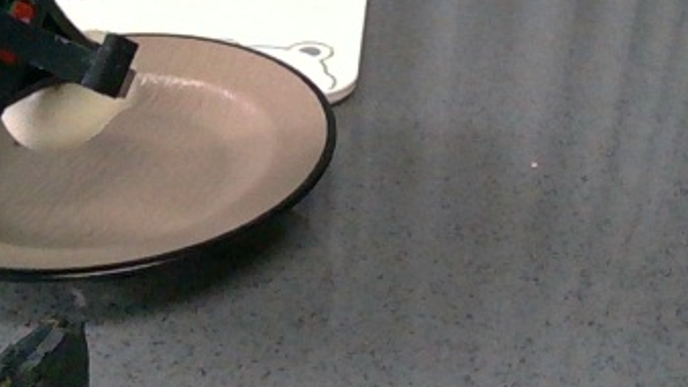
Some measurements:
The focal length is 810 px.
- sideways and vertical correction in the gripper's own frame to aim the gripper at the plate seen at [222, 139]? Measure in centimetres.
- left 6.8 centimetres, down 13.6 centimetres
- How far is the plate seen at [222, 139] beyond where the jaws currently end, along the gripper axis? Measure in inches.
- around 11.8 inches
